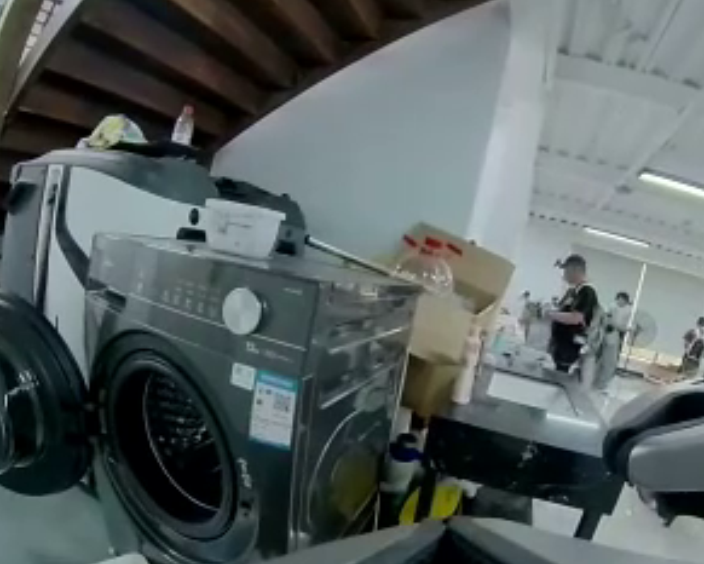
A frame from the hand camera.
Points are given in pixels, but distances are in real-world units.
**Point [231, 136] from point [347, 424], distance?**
2181 mm

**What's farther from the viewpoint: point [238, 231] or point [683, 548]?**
point [683, 548]

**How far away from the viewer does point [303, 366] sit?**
505 mm

